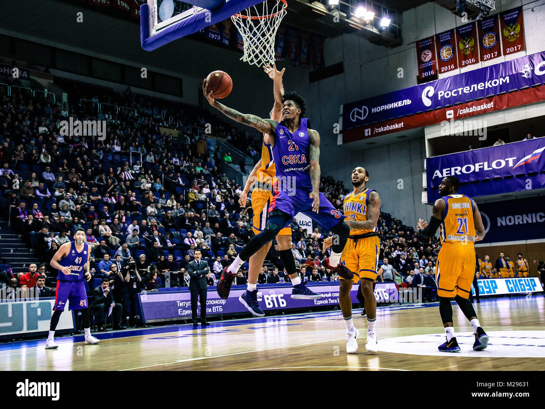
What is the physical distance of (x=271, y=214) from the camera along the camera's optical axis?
540 centimetres

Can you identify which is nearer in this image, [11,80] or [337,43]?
[11,80]

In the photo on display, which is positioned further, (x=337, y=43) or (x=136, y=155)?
(x=337, y=43)

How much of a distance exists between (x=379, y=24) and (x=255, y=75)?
9.73 m

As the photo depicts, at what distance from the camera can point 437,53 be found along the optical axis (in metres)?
28.3

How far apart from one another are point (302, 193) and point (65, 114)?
17.8 meters

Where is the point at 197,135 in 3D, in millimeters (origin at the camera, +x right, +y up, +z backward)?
(-3865, 3567, -27752)

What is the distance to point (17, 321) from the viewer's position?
10.9m

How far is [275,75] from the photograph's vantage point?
20.6 feet

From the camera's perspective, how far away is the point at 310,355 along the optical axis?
627cm

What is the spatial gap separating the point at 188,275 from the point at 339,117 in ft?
66.7

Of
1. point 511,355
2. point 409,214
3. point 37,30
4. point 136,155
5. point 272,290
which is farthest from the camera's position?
point 409,214

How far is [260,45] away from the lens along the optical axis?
29.0 feet

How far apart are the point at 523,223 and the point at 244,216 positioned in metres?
15.7

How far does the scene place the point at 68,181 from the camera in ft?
55.5

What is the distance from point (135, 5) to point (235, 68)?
11680 mm

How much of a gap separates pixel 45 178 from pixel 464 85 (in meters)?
20.1

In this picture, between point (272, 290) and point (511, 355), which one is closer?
point (511, 355)

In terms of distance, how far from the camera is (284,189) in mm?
5637

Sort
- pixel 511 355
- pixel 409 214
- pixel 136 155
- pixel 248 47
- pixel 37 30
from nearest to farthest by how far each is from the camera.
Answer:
1. pixel 511 355
2. pixel 248 47
3. pixel 136 155
4. pixel 37 30
5. pixel 409 214

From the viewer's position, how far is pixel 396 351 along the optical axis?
6.19m

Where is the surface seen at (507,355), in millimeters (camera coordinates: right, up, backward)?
(2342, -1508, -5358)
